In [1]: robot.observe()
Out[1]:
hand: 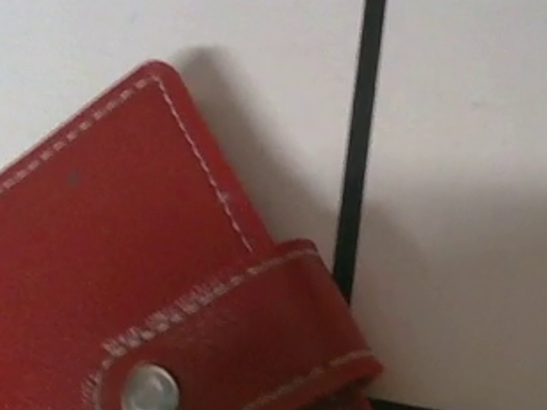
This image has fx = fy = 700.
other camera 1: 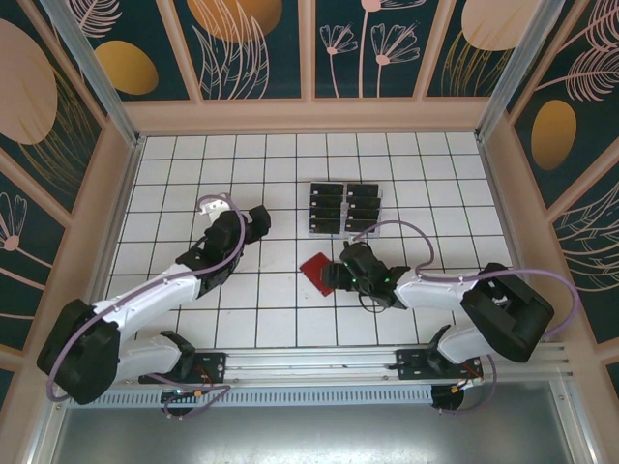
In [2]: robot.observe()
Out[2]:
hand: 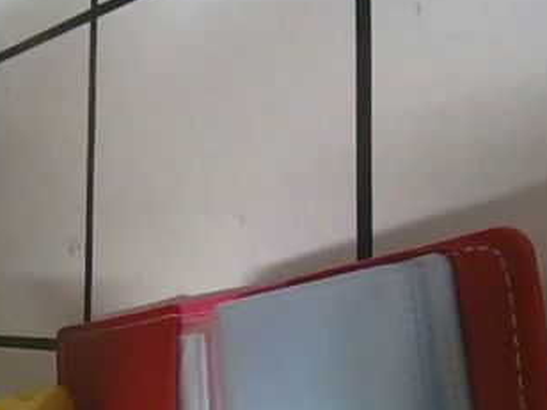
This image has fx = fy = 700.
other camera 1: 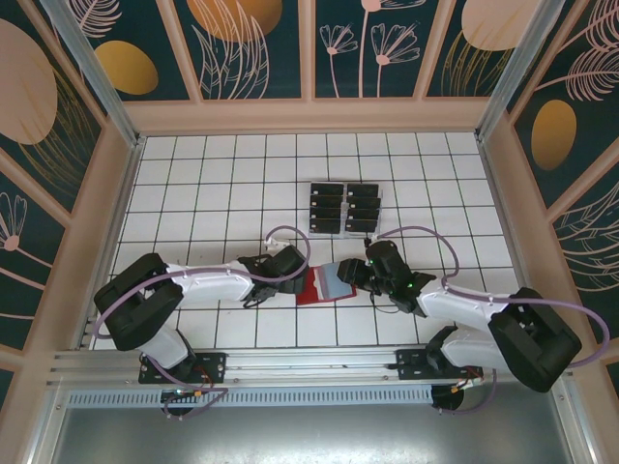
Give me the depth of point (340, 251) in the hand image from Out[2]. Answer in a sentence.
The distance between the camera and point (340, 251) in the hand image from Out[2] comes out to 14.6 centimeters.

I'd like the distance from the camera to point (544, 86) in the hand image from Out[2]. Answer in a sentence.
From the lens, point (544, 86) in the hand image from Out[2] is about 11.9 centimeters away.

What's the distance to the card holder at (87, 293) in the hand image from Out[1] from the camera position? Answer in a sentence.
The picture puts the card holder at (87, 293) in the hand image from Out[1] at a depth of 11.3 centimeters.

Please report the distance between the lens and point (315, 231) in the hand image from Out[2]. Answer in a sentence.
The distance between the lens and point (315, 231) in the hand image from Out[2] is 15.1 centimeters.

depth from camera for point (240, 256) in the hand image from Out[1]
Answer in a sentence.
Point (240, 256) in the hand image from Out[1] is at a depth of 10.3 centimeters.

